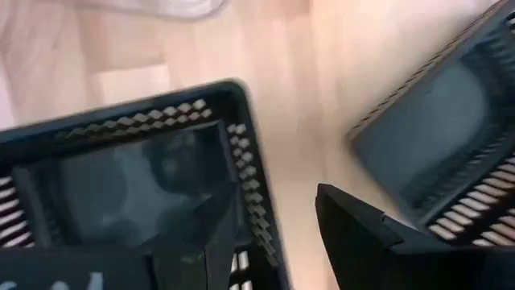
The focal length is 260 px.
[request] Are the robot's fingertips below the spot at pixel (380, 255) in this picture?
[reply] no
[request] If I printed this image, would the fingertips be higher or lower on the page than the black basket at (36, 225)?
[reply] higher
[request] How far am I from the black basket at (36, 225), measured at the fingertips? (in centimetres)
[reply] 15.1 cm
